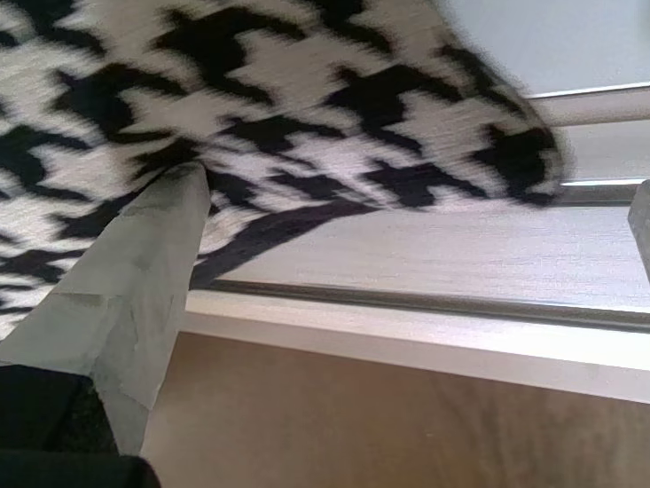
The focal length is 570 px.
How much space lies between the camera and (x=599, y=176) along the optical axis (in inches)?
6.66

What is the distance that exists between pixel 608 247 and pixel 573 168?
2.7 cm

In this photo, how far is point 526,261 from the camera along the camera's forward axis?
19.0 centimetres

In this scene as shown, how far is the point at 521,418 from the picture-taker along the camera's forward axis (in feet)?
0.926

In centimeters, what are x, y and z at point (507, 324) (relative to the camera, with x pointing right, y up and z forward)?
(6.5, -2.9, 20.1)

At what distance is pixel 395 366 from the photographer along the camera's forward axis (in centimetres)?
32.0

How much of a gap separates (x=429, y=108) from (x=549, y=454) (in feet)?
0.764

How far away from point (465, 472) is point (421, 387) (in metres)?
0.052

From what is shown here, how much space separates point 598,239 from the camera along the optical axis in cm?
17.4

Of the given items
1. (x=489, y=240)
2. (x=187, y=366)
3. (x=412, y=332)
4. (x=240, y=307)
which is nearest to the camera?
(x=489, y=240)

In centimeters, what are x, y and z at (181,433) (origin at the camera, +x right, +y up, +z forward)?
(-10.9, -14.6, 45.9)

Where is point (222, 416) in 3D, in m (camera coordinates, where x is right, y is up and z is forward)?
(-0.072, -0.123, 0.424)

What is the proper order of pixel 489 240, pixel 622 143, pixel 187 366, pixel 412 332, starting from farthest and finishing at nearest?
pixel 187 366 > pixel 412 332 > pixel 489 240 > pixel 622 143

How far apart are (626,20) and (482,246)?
0.084 meters

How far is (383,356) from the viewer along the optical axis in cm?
24.3

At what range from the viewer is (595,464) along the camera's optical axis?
0.265 m

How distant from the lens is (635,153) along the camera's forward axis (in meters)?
0.162

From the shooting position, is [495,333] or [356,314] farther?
[356,314]

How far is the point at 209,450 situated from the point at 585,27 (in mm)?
393

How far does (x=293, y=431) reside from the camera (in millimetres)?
384

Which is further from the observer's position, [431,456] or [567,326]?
[431,456]

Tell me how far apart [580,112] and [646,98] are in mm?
19
